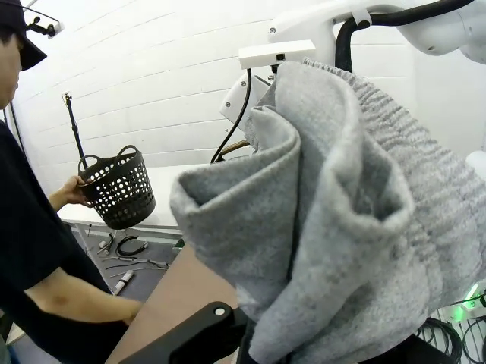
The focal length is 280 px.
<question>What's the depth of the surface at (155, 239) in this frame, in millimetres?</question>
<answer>2232</answer>
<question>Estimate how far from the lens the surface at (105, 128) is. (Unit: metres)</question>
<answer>1.944</answer>
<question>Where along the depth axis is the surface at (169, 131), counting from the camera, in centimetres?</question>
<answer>182.7</answer>
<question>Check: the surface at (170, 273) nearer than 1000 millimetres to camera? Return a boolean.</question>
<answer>True</answer>
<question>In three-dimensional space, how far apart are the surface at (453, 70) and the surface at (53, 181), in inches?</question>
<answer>136.5</answer>
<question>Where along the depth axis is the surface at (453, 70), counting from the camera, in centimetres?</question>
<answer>110.6</answer>
